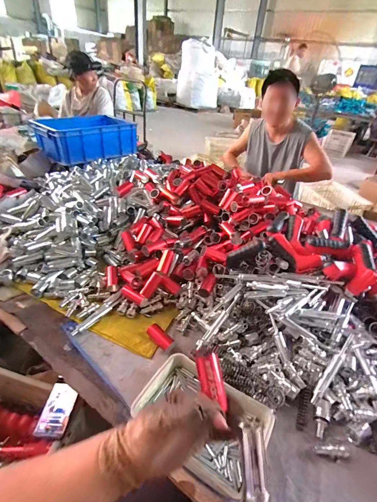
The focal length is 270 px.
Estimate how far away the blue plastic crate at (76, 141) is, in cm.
126.2
